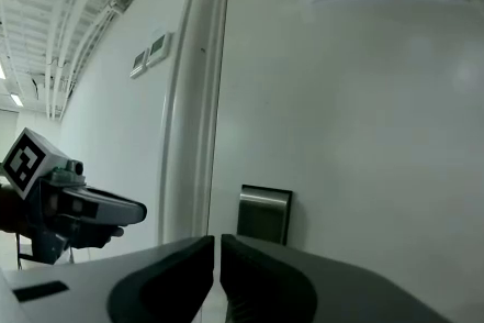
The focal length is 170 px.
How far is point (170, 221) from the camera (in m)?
0.288
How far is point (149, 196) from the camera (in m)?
0.367
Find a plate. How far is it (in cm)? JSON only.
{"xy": [263, 215], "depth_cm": 20.6}
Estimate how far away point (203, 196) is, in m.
0.275
